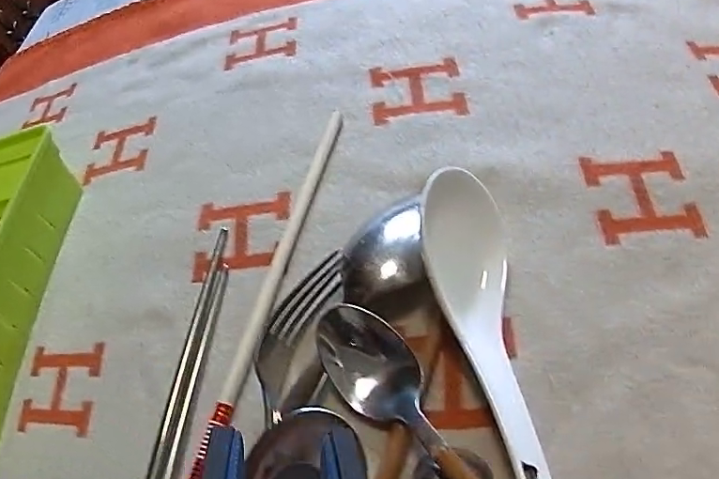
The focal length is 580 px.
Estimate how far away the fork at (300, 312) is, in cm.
22.8
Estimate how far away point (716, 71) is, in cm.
20.5
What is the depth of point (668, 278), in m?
0.177
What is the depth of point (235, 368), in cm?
22.4
